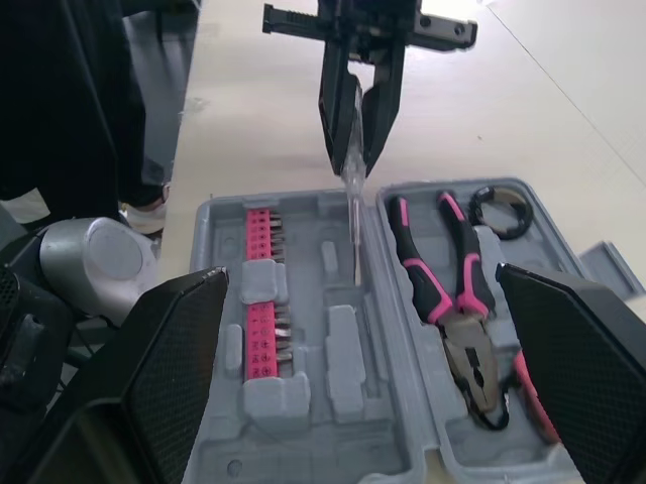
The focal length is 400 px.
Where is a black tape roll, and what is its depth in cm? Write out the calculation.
Position in the image: (508, 196)
Opposite edges: (473, 195), (529, 225)
Size in pixels = √((529 - 473)² + (225 - 195)²) = 64 px
Real size ≈ 4.5 cm
Depth = focal length · real size / size in pixels = 400 · 4.5 / 64 = 28.1 cm
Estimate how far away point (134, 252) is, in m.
0.39
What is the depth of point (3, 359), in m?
0.25
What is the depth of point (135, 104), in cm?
91.3
